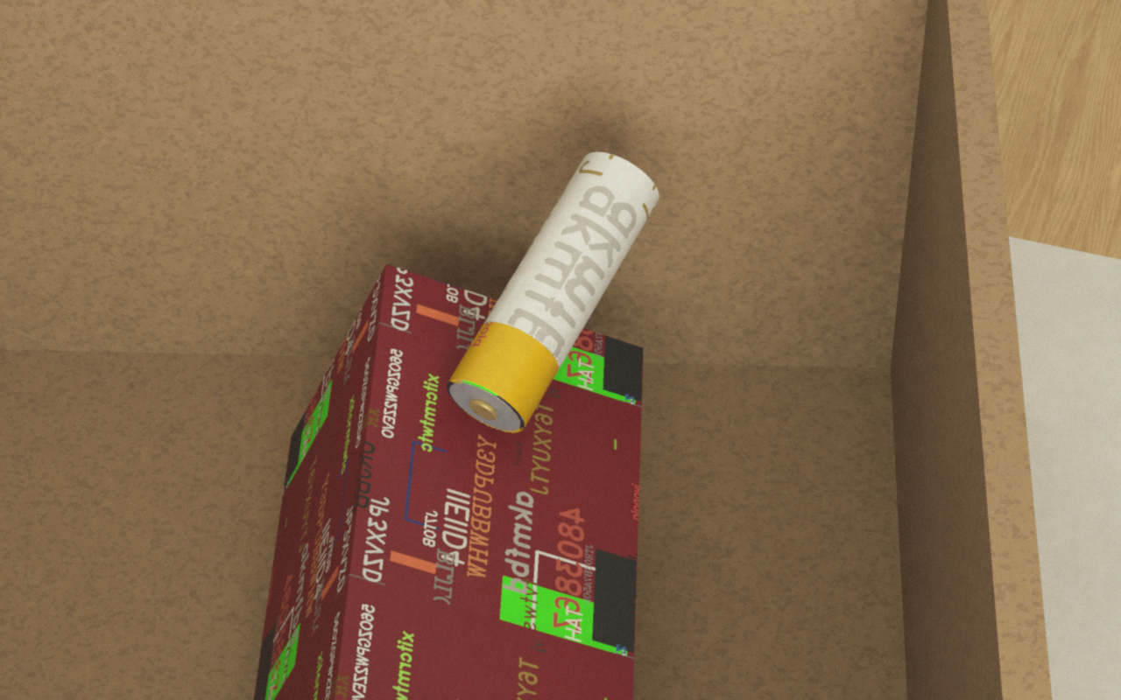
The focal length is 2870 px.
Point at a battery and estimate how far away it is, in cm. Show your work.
Pixel: (553, 292)
Edge pixels: (477, 419), (631, 163)
Size in pixels = √((631 − 477)² + (419 − 163)²) = 299 px
Physical size ≈ 7.3 cm
Distance = focal length × physical size / size in pixels = 2870 × 7.3 / 299 = 70.1 cm
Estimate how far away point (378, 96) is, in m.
0.741
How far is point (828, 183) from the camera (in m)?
0.757
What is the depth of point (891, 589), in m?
0.753
